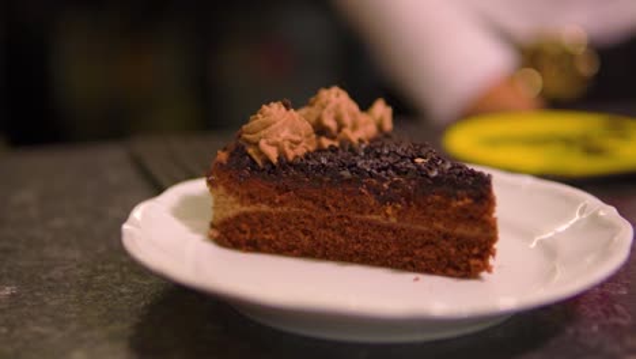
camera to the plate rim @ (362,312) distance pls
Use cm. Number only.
45
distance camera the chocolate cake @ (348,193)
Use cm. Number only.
55
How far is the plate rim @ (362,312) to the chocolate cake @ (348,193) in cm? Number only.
11
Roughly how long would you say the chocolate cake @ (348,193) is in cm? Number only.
12
